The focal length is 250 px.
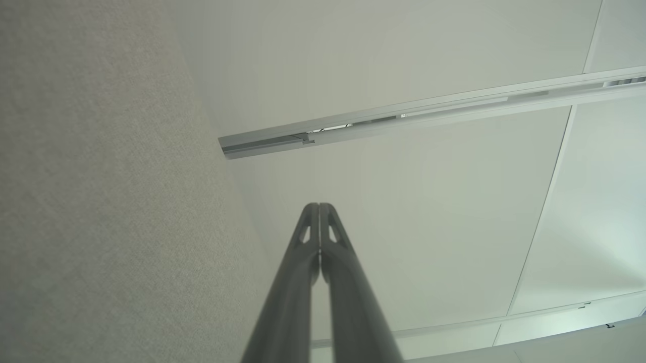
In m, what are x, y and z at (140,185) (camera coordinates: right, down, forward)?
(-0.148, 0.008, 0.204)

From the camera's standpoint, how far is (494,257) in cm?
89.7

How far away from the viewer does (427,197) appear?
76.3cm

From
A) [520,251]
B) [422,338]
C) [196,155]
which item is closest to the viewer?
[196,155]

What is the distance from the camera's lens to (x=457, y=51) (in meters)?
0.560

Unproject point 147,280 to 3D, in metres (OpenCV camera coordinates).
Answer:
(-0.136, 0.082, 0.194)

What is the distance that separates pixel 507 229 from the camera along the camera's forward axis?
2.734ft

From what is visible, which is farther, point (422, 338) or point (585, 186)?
point (422, 338)

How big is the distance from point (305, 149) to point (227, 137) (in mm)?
204

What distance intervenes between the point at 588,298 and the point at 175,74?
1.742 m

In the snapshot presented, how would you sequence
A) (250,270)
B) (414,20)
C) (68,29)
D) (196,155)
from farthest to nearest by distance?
(414,20), (250,270), (196,155), (68,29)

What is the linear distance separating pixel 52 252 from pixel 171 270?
0.102 metres

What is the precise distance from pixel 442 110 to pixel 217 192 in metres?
0.567

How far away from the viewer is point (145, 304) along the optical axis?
188 mm

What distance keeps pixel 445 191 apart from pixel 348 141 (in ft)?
1.131

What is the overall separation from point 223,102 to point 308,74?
0.217 meters

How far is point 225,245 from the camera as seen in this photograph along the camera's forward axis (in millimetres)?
335

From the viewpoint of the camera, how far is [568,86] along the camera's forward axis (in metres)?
0.603

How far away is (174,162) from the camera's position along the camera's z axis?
255mm

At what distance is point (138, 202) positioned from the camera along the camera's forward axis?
0.651 ft

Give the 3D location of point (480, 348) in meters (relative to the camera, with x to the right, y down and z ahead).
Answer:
(0.797, 0.861, 1.207)

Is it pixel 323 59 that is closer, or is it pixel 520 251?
pixel 323 59

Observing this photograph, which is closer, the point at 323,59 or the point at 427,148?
the point at 323,59
